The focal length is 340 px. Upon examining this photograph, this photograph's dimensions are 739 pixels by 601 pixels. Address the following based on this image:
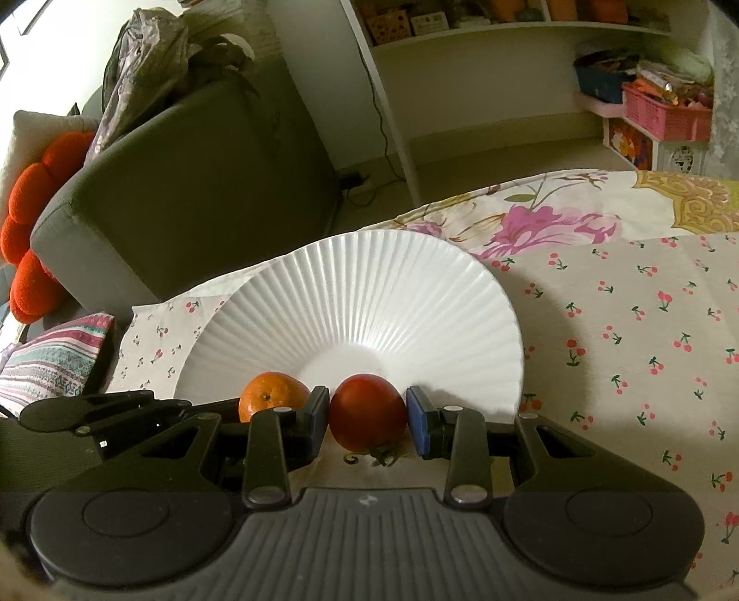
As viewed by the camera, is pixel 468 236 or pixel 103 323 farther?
pixel 103 323

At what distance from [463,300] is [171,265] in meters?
0.352

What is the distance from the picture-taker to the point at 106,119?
0.392 meters

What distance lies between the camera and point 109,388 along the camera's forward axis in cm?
30.8

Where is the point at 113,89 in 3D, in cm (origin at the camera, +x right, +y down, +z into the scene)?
(-62.0, -55.0, 52.1)

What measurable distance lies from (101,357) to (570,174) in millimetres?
556

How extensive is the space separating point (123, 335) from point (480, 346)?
0.427m

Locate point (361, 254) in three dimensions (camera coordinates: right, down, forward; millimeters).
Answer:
(-4, -41, 235)

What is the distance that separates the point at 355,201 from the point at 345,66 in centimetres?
43.5

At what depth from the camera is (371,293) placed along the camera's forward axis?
0.744ft

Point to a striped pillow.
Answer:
(51, 365)

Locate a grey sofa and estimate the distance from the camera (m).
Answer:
(194, 194), 0.414 m

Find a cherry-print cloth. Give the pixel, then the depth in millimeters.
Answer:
(647,333), 162 millimeters

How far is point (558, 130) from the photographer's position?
926mm

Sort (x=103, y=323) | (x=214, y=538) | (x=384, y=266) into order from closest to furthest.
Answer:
1. (x=214, y=538)
2. (x=384, y=266)
3. (x=103, y=323)

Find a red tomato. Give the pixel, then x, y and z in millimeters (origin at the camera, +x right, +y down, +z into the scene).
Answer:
(367, 412), at (0, 38, 131)

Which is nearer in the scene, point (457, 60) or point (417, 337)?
point (417, 337)

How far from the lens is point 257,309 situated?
0.242 m

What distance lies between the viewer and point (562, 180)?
265 millimetres

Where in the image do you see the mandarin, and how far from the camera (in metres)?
(270, 395), 0.161 metres

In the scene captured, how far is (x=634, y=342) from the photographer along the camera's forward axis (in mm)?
163

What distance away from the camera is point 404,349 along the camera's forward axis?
0.666ft
